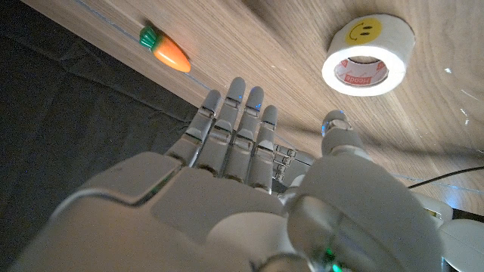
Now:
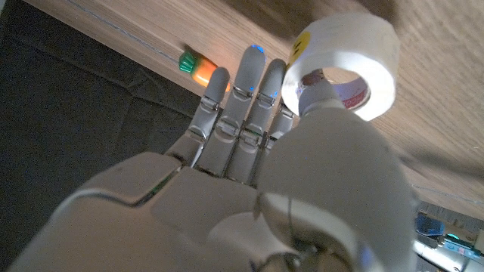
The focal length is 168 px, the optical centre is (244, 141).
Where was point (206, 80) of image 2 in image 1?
[168, 59]
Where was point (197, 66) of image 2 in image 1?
[158, 43]
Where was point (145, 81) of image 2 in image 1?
[83, 56]
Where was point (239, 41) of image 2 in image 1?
[203, 24]
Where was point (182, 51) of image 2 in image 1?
[142, 26]
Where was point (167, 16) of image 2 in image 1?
out of view
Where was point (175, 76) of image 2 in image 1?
[125, 55]
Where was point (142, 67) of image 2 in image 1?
[80, 40]
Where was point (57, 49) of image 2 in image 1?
out of view
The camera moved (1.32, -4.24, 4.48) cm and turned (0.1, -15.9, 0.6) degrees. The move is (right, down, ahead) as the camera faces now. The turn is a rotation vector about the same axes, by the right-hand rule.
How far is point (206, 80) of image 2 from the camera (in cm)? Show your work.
Same point in image 1: (168, 59)
Lens distortion: small, but non-square pixels can throw off triangulation
Depth ≈ 28.2 cm
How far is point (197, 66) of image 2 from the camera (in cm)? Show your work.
Same point in image 1: (158, 43)
Lens distortion: small, but non-square pixels can throw off triangulation
Depth ≈ 27.2 cm
